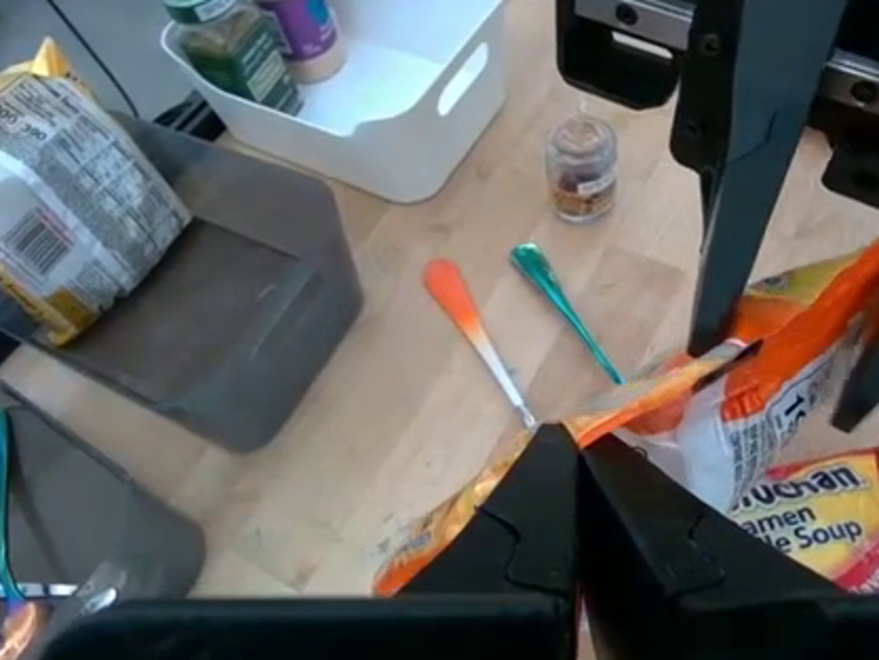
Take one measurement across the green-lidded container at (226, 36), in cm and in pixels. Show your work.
True size ≈ 5.3 cm
Edge pixels: (196, 68), (266, 21)
Size in the image = √((266 - 196)² + (68 - 21)²) = 84 px
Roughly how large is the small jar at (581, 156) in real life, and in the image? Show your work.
True size ≈ 6.2 cm
Edge pixels: (581, 114), (581, 222)
Size in the image = 222 - 114 = 108 px
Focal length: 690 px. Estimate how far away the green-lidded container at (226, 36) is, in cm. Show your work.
Distance from the camera = focal length × true size / size in the image = 690 × 5.3 / 84 = 43.5 cm
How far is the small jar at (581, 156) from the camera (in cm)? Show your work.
Distance from the camera = focal length × true size / size in the image = 690 × 6.2 / 108 = 39.6 cm
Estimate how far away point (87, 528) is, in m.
0.353
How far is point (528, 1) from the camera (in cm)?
53.3
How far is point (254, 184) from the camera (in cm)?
37.4
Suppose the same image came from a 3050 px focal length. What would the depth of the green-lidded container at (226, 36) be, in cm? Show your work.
Distance from the camera = focal length × true size / size in the image = 3050 × 5.3 / 84 = 192.4 cm
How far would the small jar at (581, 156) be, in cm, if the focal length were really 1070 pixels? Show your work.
Distance from the camera = focal length × true size / size in the image = 1070 × 6.2 / 108 = 61.4 cm
